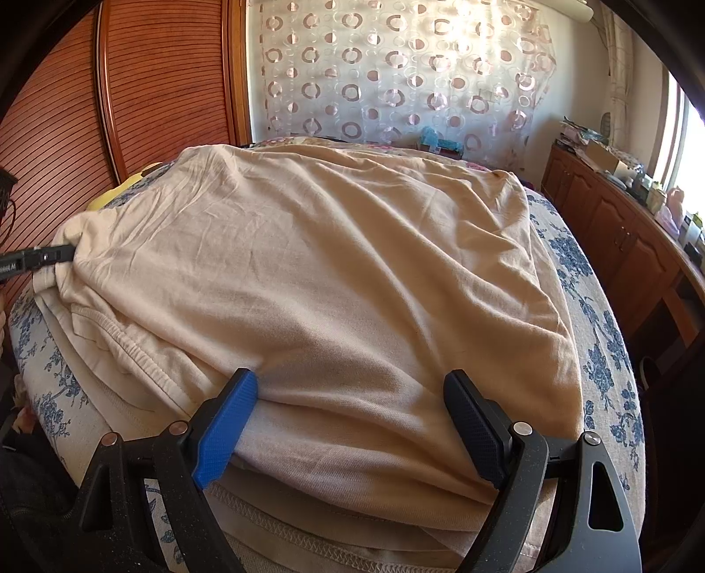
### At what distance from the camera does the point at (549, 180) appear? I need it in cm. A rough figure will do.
154 cm

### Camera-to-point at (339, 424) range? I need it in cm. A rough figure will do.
10 cm

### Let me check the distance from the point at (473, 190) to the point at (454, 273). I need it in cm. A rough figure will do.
16 cm

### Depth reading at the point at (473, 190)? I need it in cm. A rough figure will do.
24 cm

